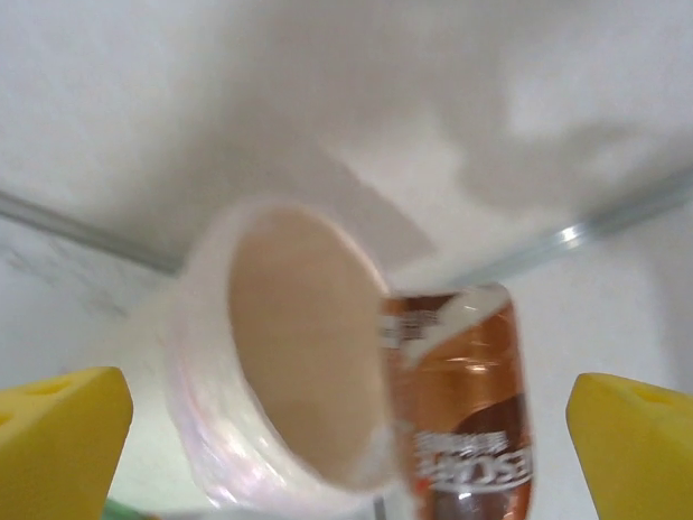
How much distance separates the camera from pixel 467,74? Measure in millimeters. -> 450 millimeters
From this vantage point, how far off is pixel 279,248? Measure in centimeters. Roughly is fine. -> 48 centimeters
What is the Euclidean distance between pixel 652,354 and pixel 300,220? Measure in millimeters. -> 578 millimeters
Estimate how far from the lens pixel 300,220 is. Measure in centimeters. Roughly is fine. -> 44 centimeters
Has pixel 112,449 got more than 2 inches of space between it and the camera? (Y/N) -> Y
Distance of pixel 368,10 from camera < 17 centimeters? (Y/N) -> N
